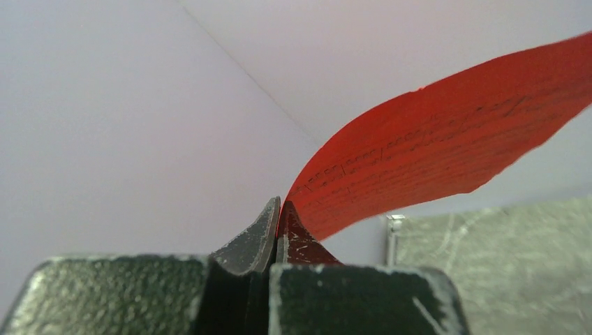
(1) Need the camera-distance difference: point (398, 79) minus point (122, 109). [mm] Roughly is fine. Reply in plain English.
Solution: Point (398, 79) is 105mm farther back.
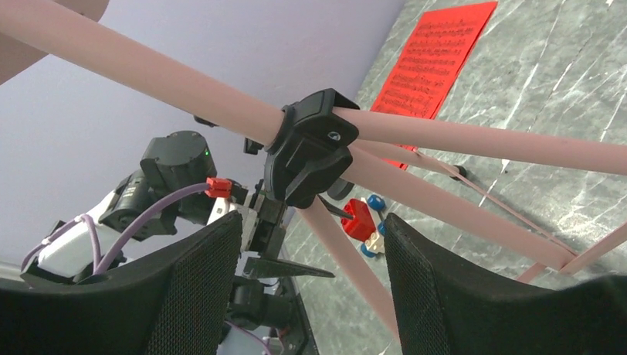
(2) Need the camera-distance difference: point (38, 109) minus point (512, 291). [mm] Roughly is fine. Reply in plain English.
Solution: Point (38, 109) is 655mm farther back.
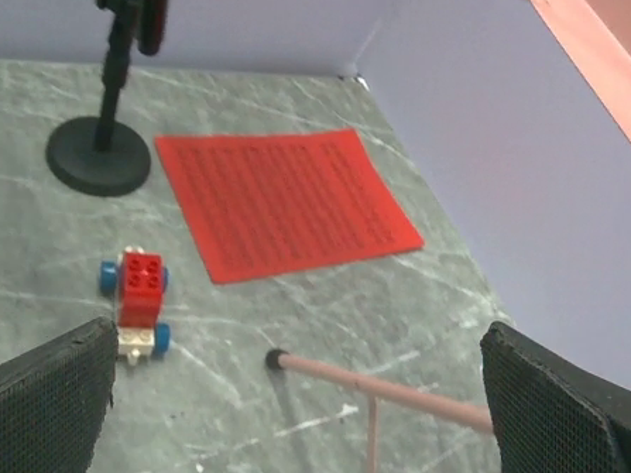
(3) Need the camera-distance difference: point (257, 78) minus point (58, 75). [mm] Roughly is fine. Reply in plain English.
Solution: Point (257, 78) is 155mm farther back.
